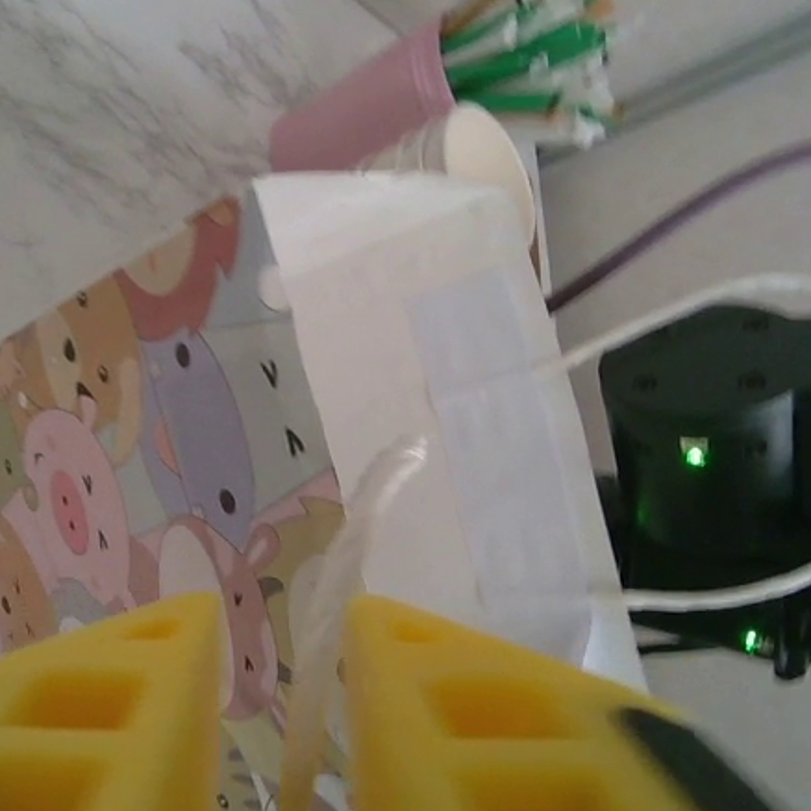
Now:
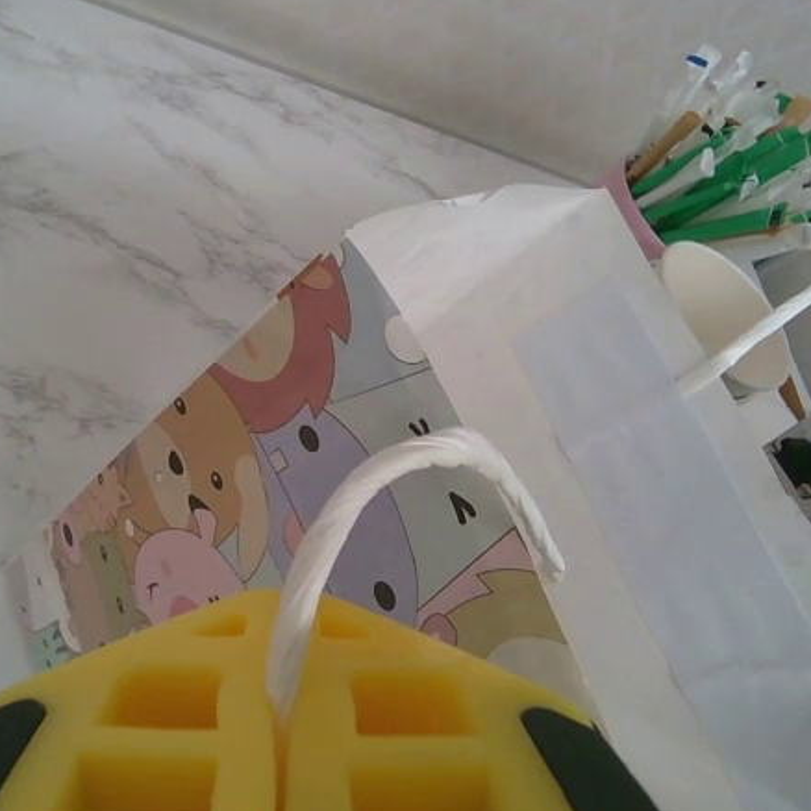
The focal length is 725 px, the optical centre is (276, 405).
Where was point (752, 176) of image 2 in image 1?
[543, 56]
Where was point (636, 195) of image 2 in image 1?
[443, 52]
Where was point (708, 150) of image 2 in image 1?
[512, 20]
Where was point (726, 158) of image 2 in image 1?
[528, 34]
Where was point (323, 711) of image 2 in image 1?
on the gripper
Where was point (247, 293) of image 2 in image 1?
[32, 63]
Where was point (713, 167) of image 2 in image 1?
[515, 41]
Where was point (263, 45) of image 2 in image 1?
out of view
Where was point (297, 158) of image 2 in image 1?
out of view
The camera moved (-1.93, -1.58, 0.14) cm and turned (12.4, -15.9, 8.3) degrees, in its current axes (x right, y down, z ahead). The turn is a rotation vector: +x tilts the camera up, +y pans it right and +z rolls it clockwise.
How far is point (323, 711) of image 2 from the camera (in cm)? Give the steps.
Match in image 1: it moves with the camera, so can't triangulate
Depth ≈ 6.3 cm
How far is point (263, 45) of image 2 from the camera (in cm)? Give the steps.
Match in image 1: out of view, so can't triangulate
Depth ≈ 61.0 cm
